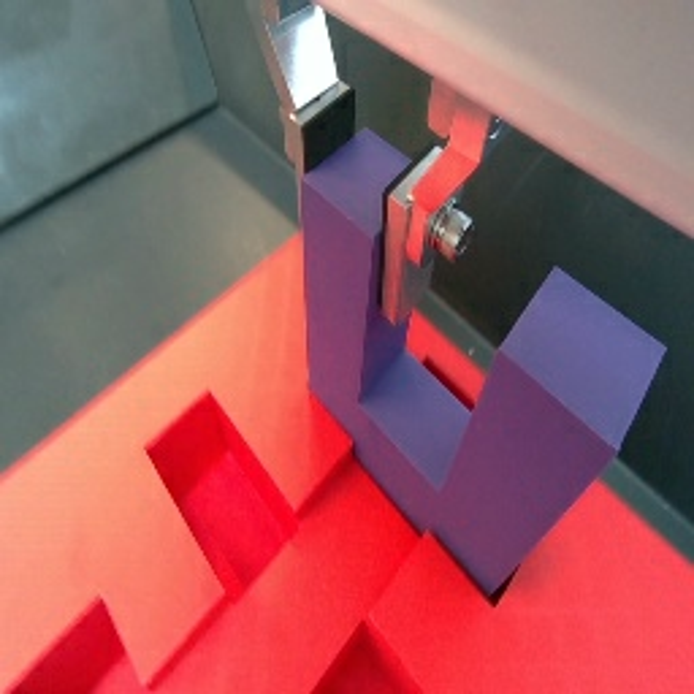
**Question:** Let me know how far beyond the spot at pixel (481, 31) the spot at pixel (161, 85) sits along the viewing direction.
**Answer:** 31.9 cm.

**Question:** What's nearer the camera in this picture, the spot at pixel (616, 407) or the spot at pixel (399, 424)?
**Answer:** The spot at pixel (616, 407).

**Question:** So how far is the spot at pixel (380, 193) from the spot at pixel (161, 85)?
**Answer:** 34.5 cm.

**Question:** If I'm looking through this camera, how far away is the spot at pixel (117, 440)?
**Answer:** 18.6 cm.

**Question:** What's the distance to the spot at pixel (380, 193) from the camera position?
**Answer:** 13.1 cm.

